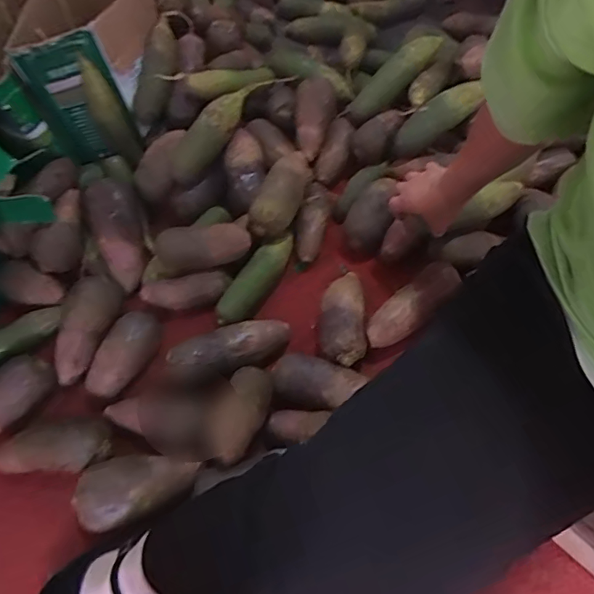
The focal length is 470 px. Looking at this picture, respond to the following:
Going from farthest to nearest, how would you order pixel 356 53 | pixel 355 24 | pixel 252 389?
pixel 355 24 > pixel 356 53 > pixel 252 389

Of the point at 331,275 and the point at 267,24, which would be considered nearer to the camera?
the point at 331,275

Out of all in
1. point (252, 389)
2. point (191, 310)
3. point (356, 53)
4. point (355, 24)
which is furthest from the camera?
point (355, 24)

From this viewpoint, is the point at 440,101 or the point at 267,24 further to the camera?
the point at 267,24

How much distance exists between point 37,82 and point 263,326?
554 millimetres

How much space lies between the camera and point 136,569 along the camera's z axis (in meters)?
0.515

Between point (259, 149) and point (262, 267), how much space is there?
223 mm

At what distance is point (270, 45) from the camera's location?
3.832 ft

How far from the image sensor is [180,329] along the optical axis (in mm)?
765

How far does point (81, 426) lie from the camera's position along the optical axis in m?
0.638

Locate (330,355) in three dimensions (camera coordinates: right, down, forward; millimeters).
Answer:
(47, 82, 661)

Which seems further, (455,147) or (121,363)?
(455,147)

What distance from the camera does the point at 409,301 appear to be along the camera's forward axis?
0.692 metres

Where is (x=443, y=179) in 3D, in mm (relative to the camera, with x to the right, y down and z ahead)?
(175, -140, 565)

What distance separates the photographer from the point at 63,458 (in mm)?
610

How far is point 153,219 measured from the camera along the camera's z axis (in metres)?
0.840

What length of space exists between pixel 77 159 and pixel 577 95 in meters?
0.841

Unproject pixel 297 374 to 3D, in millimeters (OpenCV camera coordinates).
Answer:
(0, 106, 643)

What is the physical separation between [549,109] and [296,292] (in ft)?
1.656

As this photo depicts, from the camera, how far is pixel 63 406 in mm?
725

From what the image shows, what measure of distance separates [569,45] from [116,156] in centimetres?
80.0

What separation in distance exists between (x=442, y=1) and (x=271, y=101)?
2.006ft

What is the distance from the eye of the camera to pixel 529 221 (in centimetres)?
41.7
